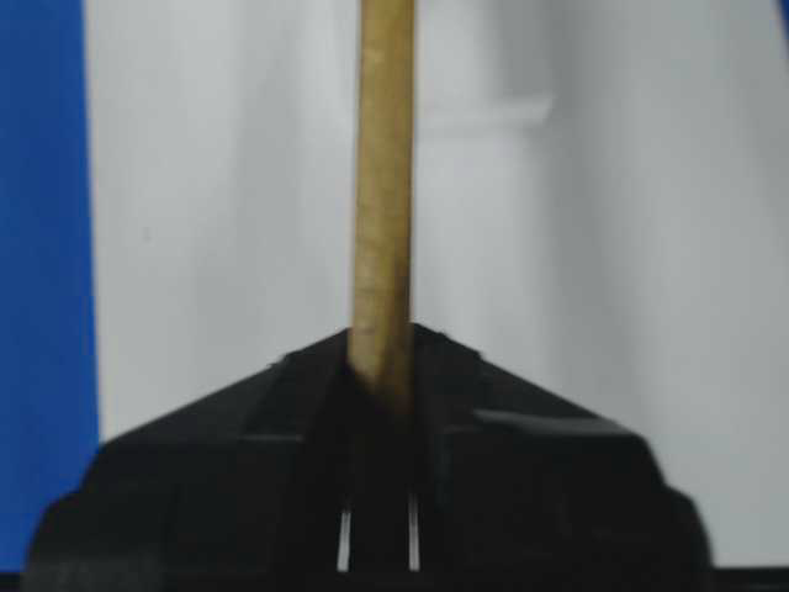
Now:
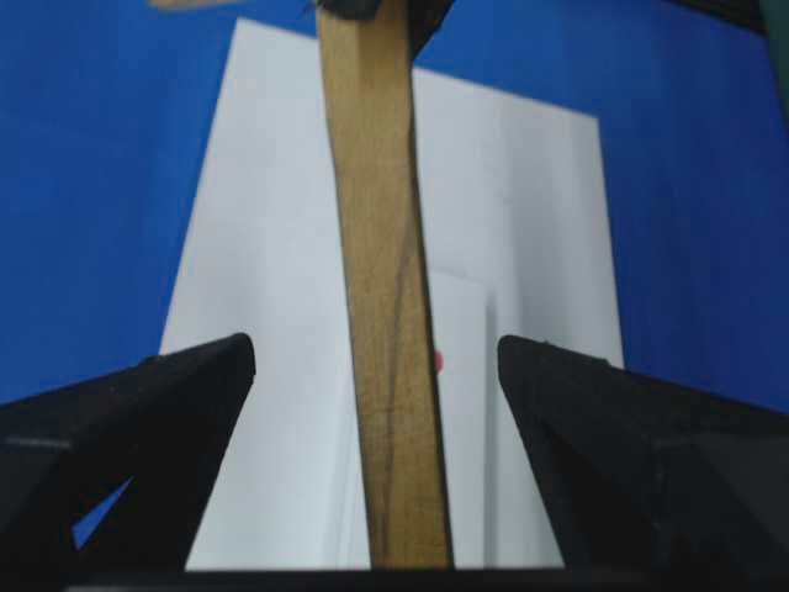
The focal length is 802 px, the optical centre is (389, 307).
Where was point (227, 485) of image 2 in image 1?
out of view
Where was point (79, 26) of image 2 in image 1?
out of view
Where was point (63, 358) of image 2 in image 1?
out of view
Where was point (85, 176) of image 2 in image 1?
out of view
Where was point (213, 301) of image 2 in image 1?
out of view
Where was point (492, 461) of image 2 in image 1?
out of view
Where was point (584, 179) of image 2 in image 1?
out of view
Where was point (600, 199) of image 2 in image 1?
out of view
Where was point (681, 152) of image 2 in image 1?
out of view
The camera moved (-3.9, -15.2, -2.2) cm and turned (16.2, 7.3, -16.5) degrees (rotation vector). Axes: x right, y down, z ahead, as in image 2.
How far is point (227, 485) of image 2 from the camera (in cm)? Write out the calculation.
Match in image 1: out of view, so can't triangulate
Depth: about 32.8 cm
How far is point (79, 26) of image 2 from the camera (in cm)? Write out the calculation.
Match in image 1: out of view, so can't triangulate
Depth: about 44.9 cm
